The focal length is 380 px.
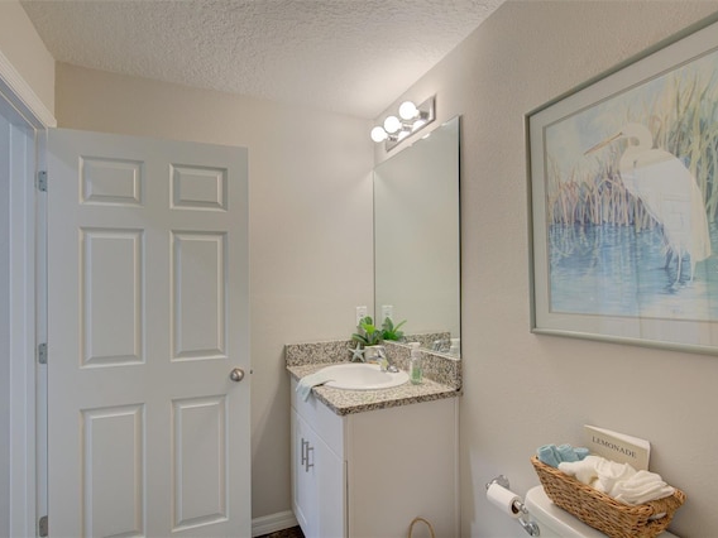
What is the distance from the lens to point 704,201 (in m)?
0.89

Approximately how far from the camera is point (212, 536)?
5.69 feet

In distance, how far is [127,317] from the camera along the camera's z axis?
162 cm

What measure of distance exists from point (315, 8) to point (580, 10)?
93 cm

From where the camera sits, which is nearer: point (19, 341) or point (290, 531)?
point (19, 341)

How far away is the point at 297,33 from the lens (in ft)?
5.35

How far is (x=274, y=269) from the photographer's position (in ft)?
7.17

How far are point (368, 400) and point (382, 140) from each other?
143 cm

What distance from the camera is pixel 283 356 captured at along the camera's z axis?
2.18 meters

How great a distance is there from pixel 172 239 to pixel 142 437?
33.9 inches

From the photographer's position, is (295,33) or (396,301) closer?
(295,33)

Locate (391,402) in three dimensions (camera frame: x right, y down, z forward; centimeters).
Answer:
(13, 53, 153)

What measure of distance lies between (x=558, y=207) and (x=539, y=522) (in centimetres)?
94

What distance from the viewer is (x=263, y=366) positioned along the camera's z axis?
2.13 meters

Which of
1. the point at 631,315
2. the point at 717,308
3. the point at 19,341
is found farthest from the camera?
the point at 19,341

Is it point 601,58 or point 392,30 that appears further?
point 392,30

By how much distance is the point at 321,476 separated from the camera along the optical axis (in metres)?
1.68

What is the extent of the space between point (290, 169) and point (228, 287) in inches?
32.9

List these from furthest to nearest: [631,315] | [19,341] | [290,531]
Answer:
1. [290,531]
2. [19,341]
3. [631,315]

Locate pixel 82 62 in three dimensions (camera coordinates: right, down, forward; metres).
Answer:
(-1.31, -0.98, 1.82)

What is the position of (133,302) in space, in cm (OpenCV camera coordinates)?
(-96, 14, 163)

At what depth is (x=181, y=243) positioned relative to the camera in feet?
5.60

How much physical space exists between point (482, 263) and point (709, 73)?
2.84ft
